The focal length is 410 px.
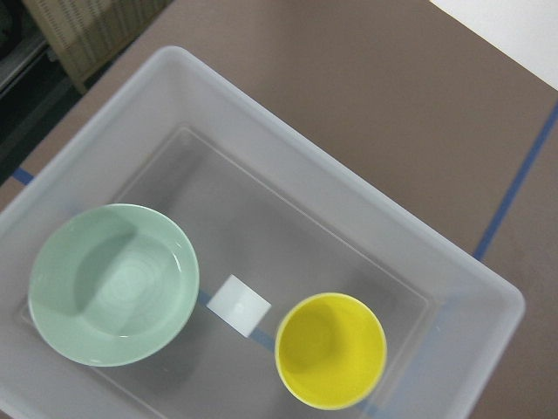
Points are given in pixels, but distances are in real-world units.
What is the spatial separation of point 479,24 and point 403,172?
20.8cm

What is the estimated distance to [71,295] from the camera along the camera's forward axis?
1.097 ft

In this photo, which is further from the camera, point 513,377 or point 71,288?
point 513,377

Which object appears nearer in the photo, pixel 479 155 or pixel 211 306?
pixel 211 306

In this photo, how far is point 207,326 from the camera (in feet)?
1.13

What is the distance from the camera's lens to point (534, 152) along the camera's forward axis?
1.410ft

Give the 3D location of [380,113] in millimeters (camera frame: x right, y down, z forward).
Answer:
(103, -99, 411)

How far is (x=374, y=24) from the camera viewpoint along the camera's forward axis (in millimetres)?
432

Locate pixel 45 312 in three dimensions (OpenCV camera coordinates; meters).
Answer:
(-0.178, 0.076, 0.307)

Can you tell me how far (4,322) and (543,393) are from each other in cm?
47.6

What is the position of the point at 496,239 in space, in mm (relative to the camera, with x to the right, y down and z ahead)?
(215, 27, 402)

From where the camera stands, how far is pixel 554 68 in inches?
18.03

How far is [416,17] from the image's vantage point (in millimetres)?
443

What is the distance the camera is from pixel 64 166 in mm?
266

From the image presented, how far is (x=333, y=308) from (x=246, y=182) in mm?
137

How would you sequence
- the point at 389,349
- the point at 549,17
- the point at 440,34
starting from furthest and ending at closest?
the point at 549,17
the point at 440,34
the point at 389,349

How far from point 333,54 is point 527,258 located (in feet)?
0.93

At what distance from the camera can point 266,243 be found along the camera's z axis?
0.37m

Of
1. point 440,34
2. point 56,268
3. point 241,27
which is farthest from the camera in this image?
point 440,34

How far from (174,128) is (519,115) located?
1.186 ft

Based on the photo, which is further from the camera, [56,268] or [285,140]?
[56,268]

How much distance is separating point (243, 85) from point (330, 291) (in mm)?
213

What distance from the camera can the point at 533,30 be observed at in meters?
0.47
